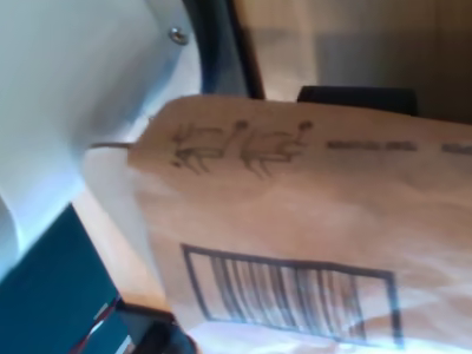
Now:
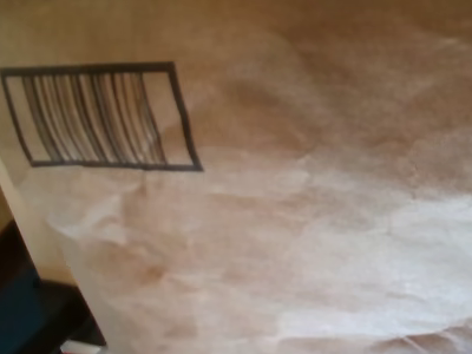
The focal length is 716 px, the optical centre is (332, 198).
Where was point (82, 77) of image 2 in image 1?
[284, 269]
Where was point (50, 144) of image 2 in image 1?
[235, 311]
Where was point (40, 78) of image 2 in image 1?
[233, 262]
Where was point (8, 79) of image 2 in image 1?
[193, 255]
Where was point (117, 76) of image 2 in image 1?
[324, 273]
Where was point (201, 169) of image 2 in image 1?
[403, 350]
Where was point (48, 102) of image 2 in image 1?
[240, 280]
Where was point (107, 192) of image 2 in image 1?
[285, 342]
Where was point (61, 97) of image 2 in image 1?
[256, 280]
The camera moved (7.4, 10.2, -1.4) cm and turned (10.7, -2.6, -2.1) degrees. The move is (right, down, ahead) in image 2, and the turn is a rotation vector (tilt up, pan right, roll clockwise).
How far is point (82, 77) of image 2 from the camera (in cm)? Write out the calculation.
Match in image 1: (284, 269)
Lens distortion: small
With the camera's turn undone = (284, 269) rotated by (-10.7, 2.6, 2.1) degrees = (310, 407)
Shift in y = 407 - 77 = 330 px
Pixels from centre = 407 - 198 = 209 px
Depth = (focal length * move down - pixels from centre * move ahead) / shift = (716 * 10.2 - 209 * (-1.4)) / 330 = (7303.2 - (-292.6)) / 330 = 7595.8 / 330 = 23.0 cm
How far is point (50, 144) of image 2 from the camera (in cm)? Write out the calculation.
Match in image 1: (235, 311)
Lens distortion: small
With the camera's turn undone = (235, 311) rotated by (-10.7, 2.6, 2.1) degrees = (257, 450)
Shift in y = 450 - 144 = 306 px
Pixels from centre = 450 - 198 = 252 px
Depth = (focal length * move down - pixels from centre * move ahead) / shift = (716 * 10.2 - 252 * (-1.4)) / 306 = (7303.2 - (-352.8)) / 306 = 7656 / 306 = 25.0 cm
